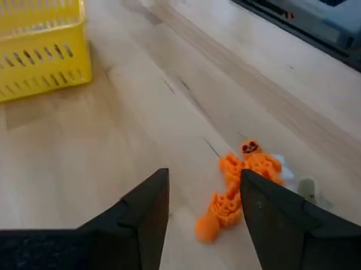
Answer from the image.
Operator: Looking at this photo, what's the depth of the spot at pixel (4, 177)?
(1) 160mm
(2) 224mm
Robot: 1
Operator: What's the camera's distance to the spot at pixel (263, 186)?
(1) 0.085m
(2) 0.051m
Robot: 1
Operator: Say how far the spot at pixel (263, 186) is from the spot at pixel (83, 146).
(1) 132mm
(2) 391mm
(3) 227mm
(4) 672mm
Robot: 1
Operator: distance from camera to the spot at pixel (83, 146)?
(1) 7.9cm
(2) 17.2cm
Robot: 2
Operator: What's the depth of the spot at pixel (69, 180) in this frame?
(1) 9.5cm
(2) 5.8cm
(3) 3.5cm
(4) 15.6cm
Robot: 4
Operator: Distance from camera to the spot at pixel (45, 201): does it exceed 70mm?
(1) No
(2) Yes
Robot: 2
